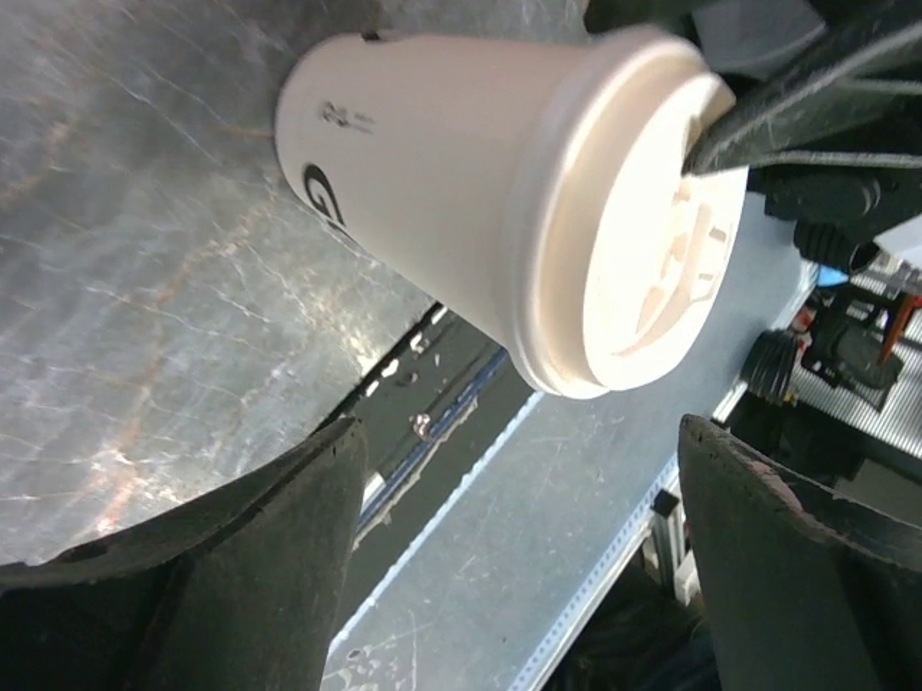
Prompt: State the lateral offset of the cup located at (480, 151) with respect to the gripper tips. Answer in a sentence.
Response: The sideways correction needed to align the end effector with the cup is 8 mm left.

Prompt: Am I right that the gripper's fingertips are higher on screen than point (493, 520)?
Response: Yes.

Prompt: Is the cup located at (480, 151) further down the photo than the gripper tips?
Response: No.

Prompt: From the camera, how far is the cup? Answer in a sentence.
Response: The depth of the cup is 136 mm.

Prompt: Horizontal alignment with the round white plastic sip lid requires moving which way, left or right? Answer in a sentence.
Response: For alignment with the round white plastic sip lid, the direction of travel is right.

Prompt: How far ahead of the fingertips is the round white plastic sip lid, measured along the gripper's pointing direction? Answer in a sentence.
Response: Along the gripper's pointing direction, the round white plastic sip lid lies ahead of the fingertips by 24 mm.

